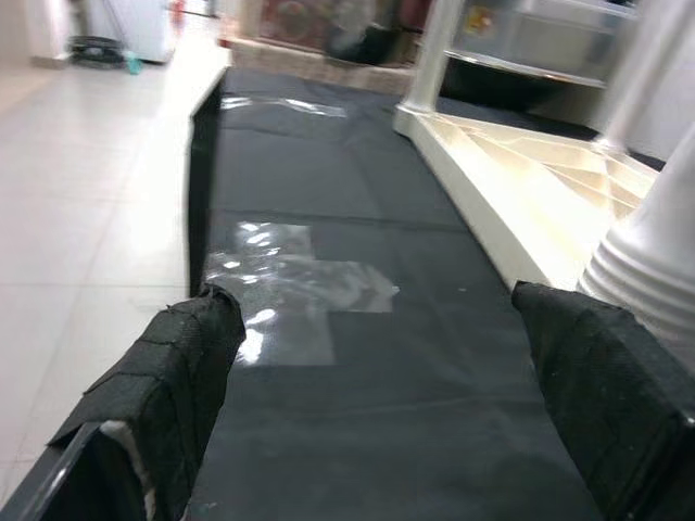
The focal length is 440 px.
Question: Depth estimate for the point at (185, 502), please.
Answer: roughly 7.5 cm

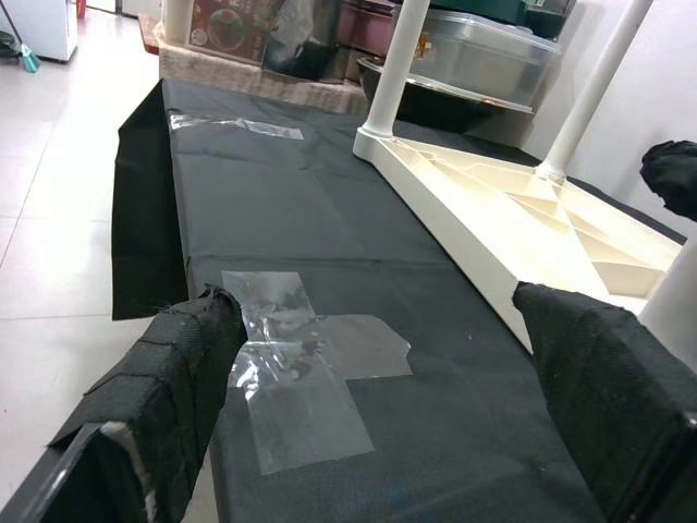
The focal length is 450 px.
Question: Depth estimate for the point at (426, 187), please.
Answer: roughly 49.3 cm

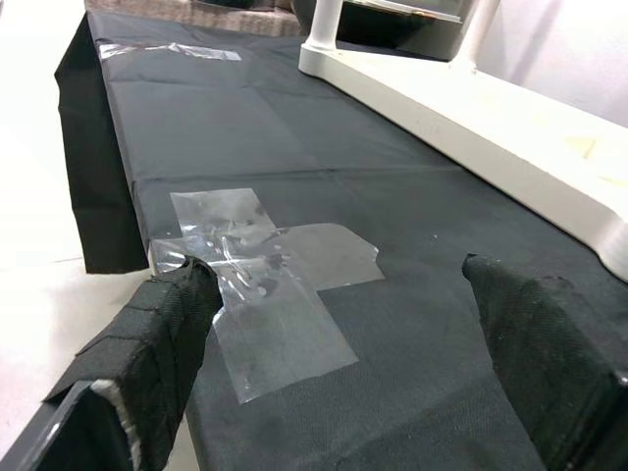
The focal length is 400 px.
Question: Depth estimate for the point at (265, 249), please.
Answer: roughly 23.0 cm

